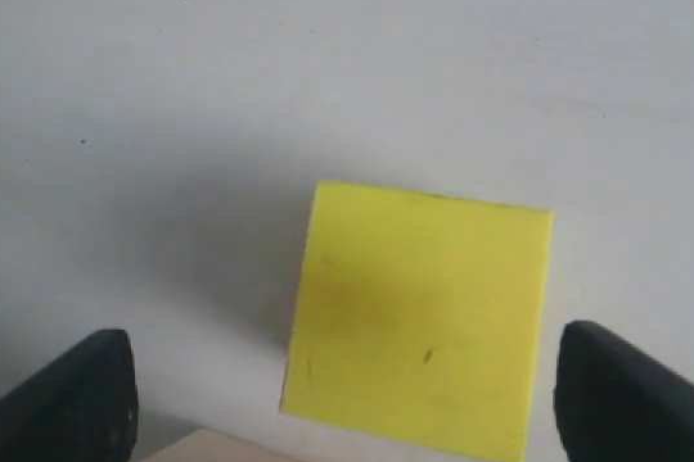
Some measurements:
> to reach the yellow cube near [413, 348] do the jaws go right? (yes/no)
yes
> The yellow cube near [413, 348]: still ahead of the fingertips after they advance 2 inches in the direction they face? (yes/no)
no
